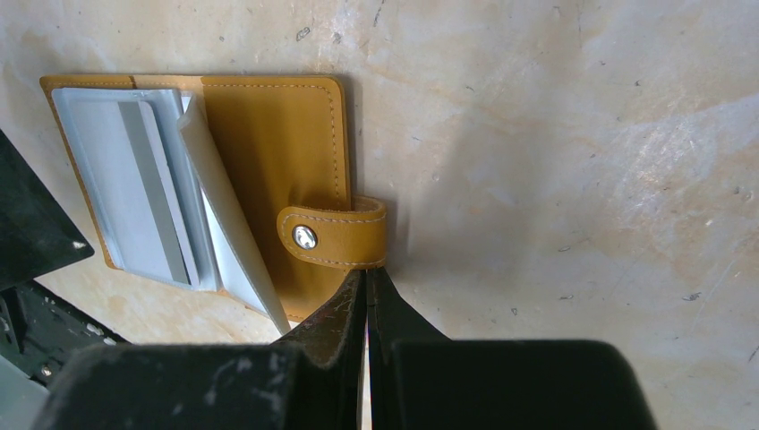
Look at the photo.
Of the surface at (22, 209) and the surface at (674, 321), the surface at (674, 321) is lower.
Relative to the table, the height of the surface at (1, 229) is 0.044 meters.
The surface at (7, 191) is 0.038 meters above the table.
